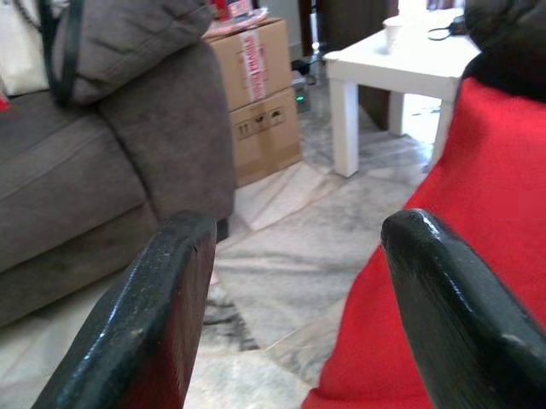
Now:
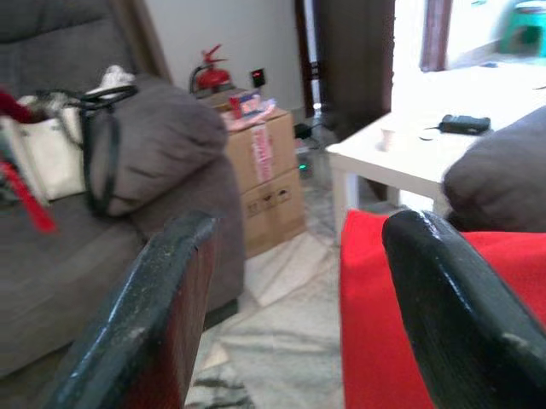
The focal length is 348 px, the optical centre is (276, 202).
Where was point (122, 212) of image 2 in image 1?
[89, 97]
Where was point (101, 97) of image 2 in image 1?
out of view
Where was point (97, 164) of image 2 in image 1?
[58, 43]
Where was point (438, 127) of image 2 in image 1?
[448, 28]
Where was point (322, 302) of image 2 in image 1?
[317, 226]
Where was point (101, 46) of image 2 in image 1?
out of view
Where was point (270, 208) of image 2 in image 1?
[263, 131]
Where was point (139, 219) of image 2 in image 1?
[111, 113]
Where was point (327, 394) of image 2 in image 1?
[321, 310]
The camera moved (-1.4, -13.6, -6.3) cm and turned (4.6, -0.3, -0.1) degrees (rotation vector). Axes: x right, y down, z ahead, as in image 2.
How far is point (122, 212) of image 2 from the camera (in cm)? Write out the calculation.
Same point in image 1: (89, 97)
Lens distortion: small
Without the rotation = (89, 97) rotated by (-4.6, 0.3, 0.1) degrees = (95, 127)
Disparity in y = 127 - 212 = -85 px
Pixels from centre = 127 - 202 = -75 px
Depth = (focal length * move down - pixels from centre * move ahead) / disparity = (348 * (-13.6) - (-75) * (-6.3)) / (-85) = (-4732.8 - 472.5) / (-85) = -5205.3 / (-85) = 61.2 cm
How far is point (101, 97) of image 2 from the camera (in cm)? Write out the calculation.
Same point in image 1: out of view, so can't triangulate
Depth by eye ~ 81.5 cm
